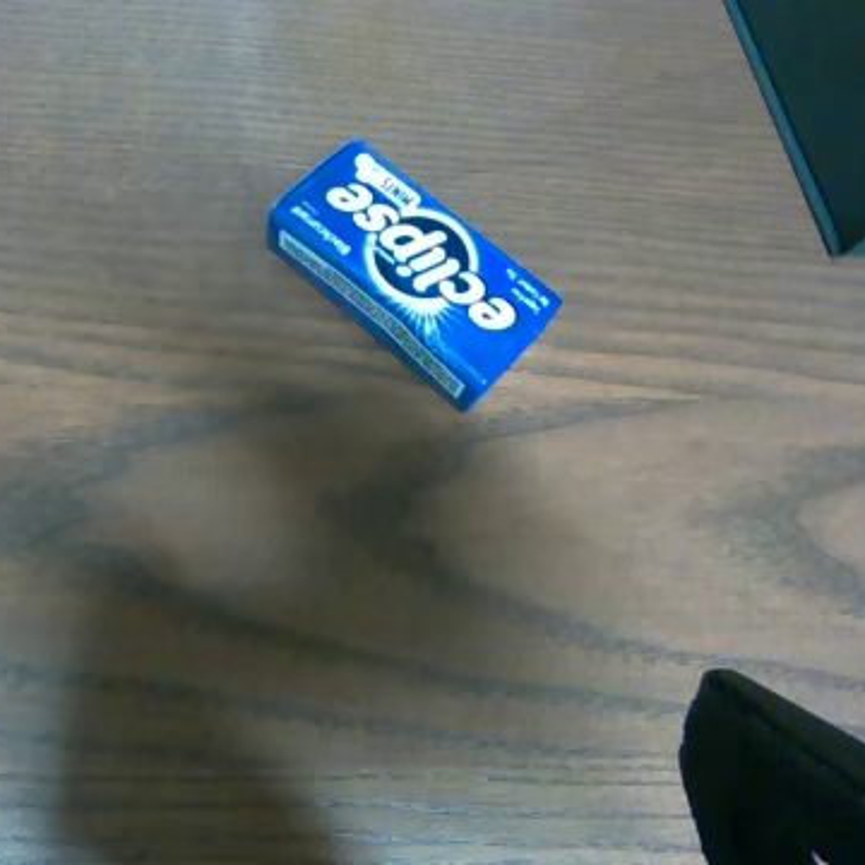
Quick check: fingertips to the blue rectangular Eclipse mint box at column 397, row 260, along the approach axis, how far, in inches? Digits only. 5.5
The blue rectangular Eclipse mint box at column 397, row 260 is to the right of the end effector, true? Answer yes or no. yes
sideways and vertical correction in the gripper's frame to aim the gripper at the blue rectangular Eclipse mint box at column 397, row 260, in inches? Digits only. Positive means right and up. 0.8, 0.8
